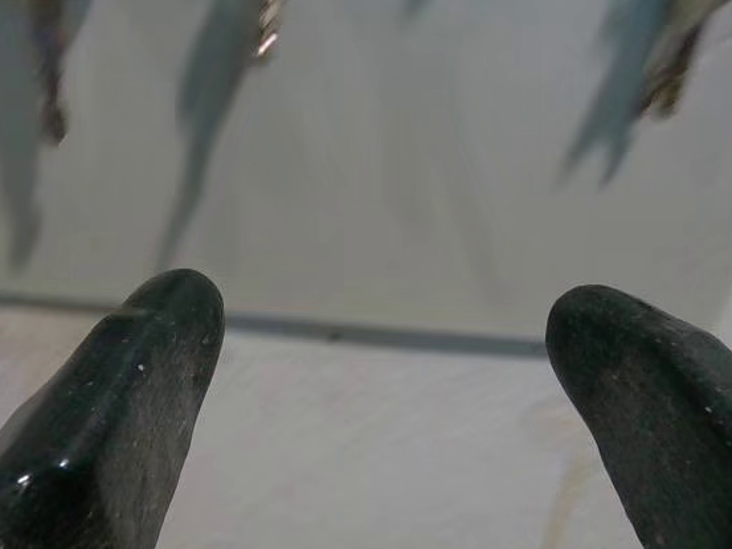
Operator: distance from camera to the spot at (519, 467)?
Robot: 26.9 cm
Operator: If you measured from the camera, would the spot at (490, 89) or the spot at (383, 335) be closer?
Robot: The spot at (490, 89)
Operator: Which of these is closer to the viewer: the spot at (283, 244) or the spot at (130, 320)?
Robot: The spot at (130, 320)
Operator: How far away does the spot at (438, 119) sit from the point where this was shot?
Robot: 18.5 cm
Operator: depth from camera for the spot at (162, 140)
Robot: 18.0 cm
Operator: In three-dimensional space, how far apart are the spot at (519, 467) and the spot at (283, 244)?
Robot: 16.4 cm
